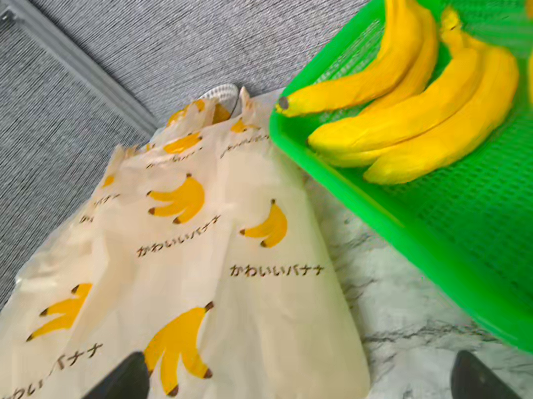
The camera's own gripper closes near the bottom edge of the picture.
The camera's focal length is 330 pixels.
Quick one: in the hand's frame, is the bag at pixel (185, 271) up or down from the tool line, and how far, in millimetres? Shift 121 millimetres down.
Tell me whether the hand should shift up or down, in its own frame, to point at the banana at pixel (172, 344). Go down.
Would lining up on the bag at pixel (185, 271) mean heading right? Nope.
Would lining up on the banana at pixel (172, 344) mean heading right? Nope.
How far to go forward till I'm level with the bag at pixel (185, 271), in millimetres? 185 millimetres forward.
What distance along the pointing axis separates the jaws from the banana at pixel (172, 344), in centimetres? Close to 12.1 centimetres.
